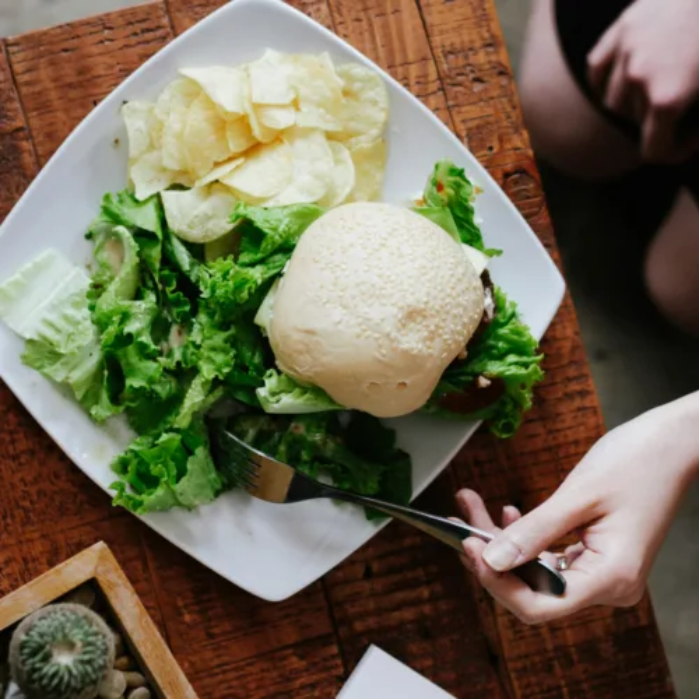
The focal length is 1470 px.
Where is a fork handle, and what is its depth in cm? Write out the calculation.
Location: (456, 537)
Edges: (325, 487), (565, 585)
Apparent size = sqrt((565 - 325)^2 + (585 - 487)^2) = 259 px
True size: about 12.5 cm
Depth = focal length * true size / apparent size = 1470 * 12.5 / 259 = 70.9 cm
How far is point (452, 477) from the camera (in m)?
0.775
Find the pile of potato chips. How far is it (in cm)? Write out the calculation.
Location: (259, 140)
Edges: (130, 160), (387, 118)
Apparent size = sqrt((387 - 130)^2 + (160 - 118)^2) = 260 px
True size: about 12.9 cm
Depth = focal length * true size / apparent size = 1470 * 12.9 / 260 = 72.9 cm
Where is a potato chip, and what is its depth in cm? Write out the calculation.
Location: (175, 120)
Edges: (171, 168), (179, 78)
Apparent size = sqrt((179 - 171)^2 + (168 - 78)^2) = 90 px
True size: about 4.5 cm
Depth = focal length * true size / apparent size = 1470 * 4.5 / 90 = 73.5 cm
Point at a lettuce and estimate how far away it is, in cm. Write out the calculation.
Location: (332, 450)
Edges: (228, 424), (410, 471)
Apparent size = sqrt((410 - 228)^2 + (471 - 424)^2) = 188 px
True size: about 9.5 cm
Depth = focal length * true size / apparent size = 1470 * 9.5 / 188 = 74.3 cm
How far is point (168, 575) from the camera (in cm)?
75.7
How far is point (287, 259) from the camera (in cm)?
71.6
